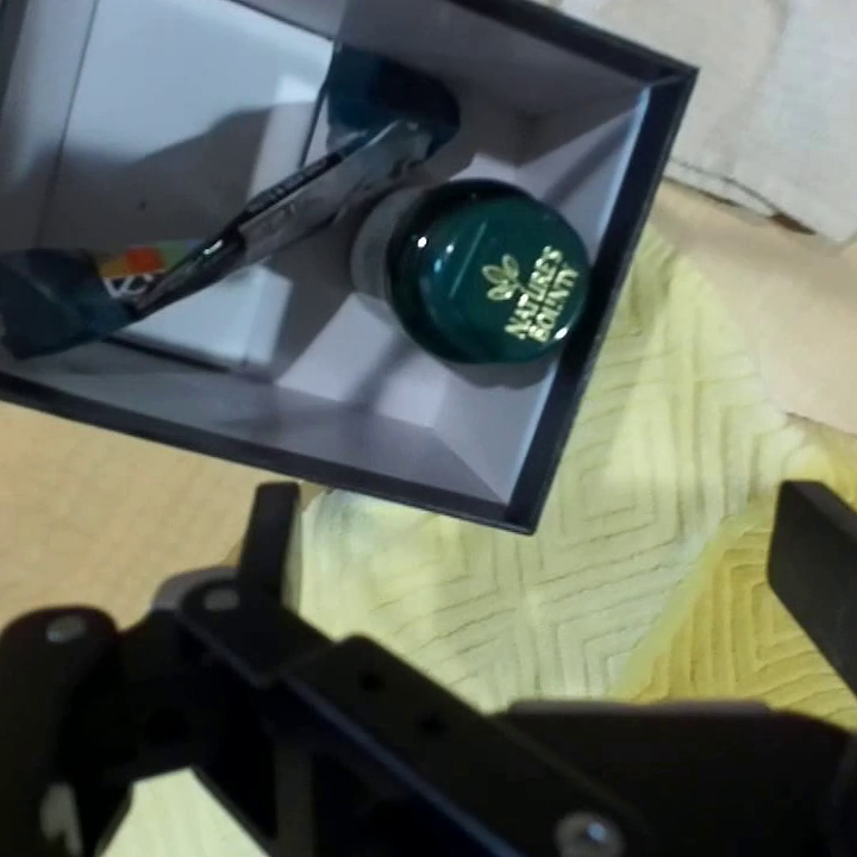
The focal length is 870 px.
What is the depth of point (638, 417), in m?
0.332
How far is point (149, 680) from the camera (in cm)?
11.1
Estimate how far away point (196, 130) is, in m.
0.284
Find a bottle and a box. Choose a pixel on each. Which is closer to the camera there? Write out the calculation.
Bottle: pixel (471, 257), depth ≈ 20.5 cm
Box: pixel (149, 108), depth ≈ 28.0 cm
Compare the depths: 20.5 < 28.0
Closer to the camera: bottle
